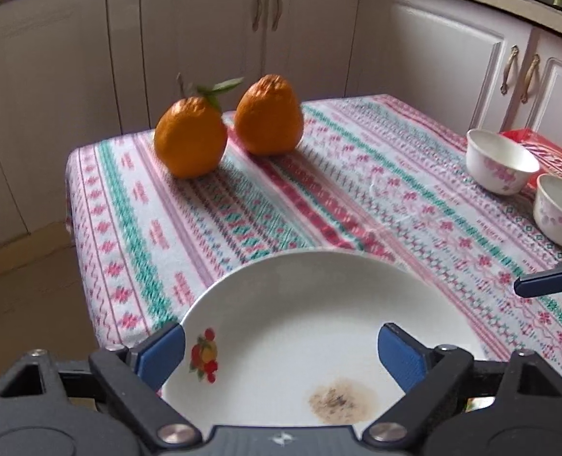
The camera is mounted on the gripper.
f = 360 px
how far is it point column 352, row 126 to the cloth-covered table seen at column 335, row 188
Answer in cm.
Approximately 17.6 cm.

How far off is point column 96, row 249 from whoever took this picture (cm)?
It's roughly 28.2 cm from the lens.

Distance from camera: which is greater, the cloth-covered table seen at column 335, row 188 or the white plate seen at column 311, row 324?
the cloth-covered table

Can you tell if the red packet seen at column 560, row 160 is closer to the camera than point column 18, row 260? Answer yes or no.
Yes.

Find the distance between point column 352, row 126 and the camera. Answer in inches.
The camera is 20.0 in from point column 352, row 126.

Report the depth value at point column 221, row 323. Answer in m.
I'd estimate 0.205 m.

